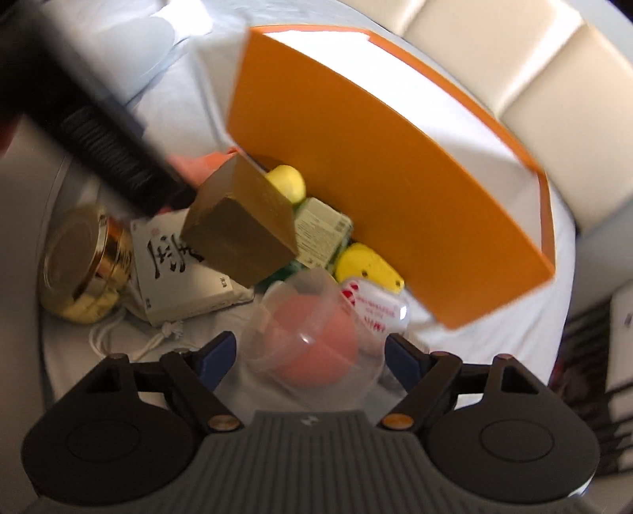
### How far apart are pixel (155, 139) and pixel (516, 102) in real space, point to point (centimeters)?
about 98.7 cm

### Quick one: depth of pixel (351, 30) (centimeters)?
about 25.0 cm

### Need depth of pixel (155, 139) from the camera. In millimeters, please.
about 233 mm

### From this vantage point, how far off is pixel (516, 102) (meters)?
about 0.666 m

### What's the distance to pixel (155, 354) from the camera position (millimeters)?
about 158 mm

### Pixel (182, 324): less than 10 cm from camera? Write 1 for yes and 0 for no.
0

